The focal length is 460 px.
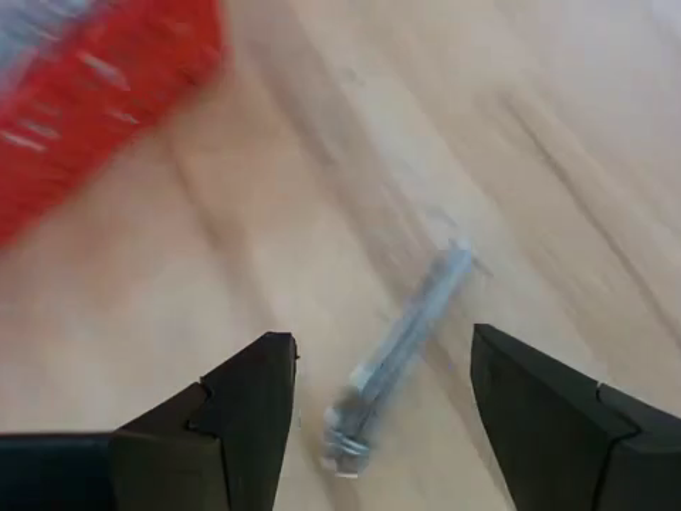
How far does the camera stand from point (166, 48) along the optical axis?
160 mm

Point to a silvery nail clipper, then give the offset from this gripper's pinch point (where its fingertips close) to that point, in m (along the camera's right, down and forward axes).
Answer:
(399,348), offset (0.009, 0.010, 0.039)

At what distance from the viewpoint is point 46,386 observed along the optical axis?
0.534 feet

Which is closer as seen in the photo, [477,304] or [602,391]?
[602,391]

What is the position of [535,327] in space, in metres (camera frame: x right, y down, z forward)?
(0.063, 0.023, 0.148)

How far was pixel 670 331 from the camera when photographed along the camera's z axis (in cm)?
14.3

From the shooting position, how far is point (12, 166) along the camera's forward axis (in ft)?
0.490

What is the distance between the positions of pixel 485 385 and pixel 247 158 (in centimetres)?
12.4

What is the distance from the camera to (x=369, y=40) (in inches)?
7.31

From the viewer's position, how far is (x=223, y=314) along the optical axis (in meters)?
0.162

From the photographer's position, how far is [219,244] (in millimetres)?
170

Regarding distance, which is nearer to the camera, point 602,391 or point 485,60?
point 602,391

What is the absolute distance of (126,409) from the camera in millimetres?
157

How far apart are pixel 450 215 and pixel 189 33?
0.369 feet

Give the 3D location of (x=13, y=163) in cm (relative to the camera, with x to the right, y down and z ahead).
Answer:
(-10.8, -3.0, 14.9)

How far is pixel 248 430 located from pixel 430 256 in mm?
103

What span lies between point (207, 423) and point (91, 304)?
131mm

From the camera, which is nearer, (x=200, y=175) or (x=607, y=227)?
(x=607, y=227)
